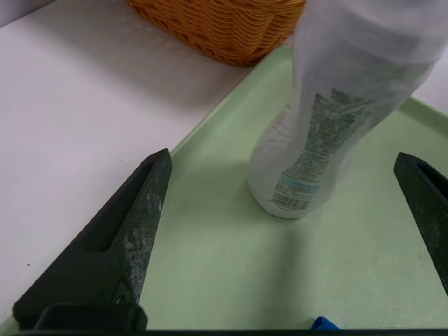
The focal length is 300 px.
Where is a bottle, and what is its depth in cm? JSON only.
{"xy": [370, 43], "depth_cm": 7.4}
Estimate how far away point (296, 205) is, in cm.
15.4
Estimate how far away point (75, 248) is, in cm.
7.3
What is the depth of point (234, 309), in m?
0.15
